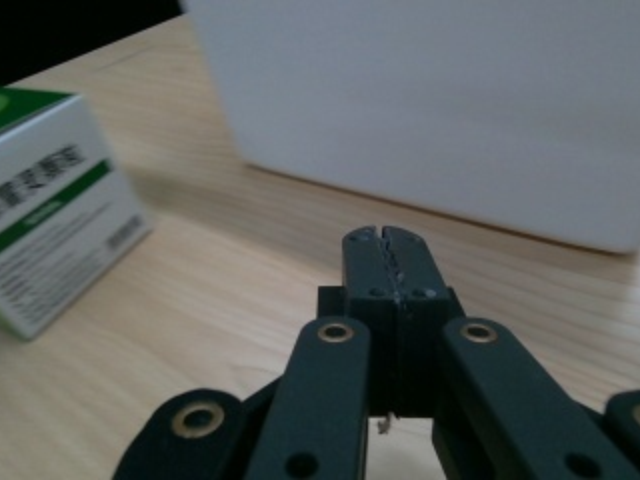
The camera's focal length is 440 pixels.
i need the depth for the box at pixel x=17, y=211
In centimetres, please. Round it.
17 centimetres.
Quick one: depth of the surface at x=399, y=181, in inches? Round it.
8 inches.
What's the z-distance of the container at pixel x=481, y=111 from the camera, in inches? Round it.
6 inches.
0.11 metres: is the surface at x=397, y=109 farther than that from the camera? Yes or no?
Yes.
